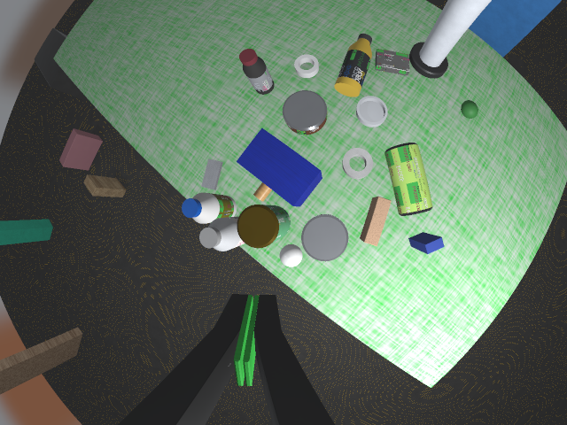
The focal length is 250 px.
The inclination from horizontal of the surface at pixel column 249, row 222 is 0°.
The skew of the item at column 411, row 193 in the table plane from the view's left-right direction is 78°.
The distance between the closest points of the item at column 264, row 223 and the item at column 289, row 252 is 0.7 inches.
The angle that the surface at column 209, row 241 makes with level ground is 1°.
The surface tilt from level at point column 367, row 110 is 0°.
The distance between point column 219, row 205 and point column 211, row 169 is 4.8 inches.
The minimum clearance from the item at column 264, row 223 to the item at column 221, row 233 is 0.2 inches.
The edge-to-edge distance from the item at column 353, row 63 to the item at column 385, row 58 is 0.4 inches.
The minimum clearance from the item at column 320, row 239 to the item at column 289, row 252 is 0.3 inches.
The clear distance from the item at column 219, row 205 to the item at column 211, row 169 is 0.6 inches.
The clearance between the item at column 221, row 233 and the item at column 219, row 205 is 0.2 inches.
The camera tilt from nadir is 10°.
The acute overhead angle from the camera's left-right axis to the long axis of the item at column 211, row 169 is 75°.
